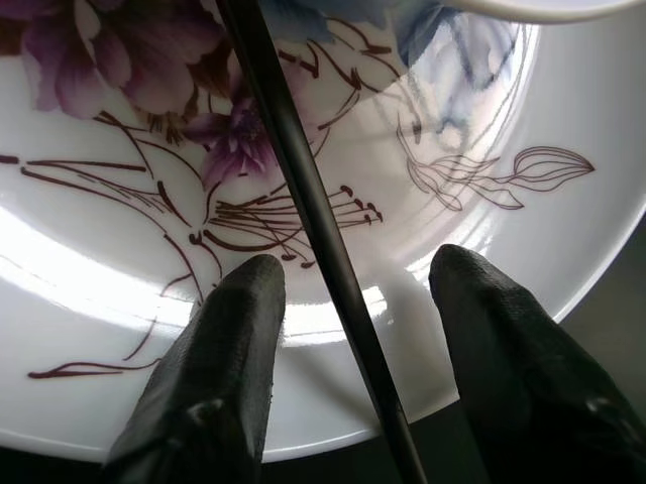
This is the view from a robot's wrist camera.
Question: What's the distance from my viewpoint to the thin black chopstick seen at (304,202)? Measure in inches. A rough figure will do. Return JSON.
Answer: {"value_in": 4}

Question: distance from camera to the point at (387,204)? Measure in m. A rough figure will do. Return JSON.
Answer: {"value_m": 0.12}

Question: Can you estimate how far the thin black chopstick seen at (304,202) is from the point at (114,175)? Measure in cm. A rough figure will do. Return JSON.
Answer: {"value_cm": 5}

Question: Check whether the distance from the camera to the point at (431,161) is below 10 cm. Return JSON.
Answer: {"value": false}

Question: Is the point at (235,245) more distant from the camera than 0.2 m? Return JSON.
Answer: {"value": false}

